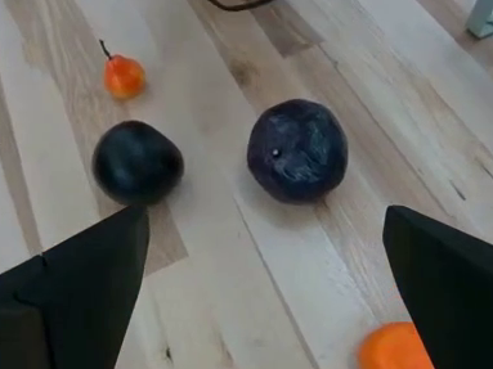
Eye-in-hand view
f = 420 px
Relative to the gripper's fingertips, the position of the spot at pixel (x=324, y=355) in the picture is lower.
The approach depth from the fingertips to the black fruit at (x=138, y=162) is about 14 centimetres.
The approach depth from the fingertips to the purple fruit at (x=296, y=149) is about 13 centimetres.
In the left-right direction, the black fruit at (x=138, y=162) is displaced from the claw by 7 centimetres to the left.
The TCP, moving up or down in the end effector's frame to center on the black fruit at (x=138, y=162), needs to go 4 centimetres down.
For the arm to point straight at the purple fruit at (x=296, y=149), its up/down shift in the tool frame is 3 centimetres down.
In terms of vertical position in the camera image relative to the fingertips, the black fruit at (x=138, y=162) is further up.
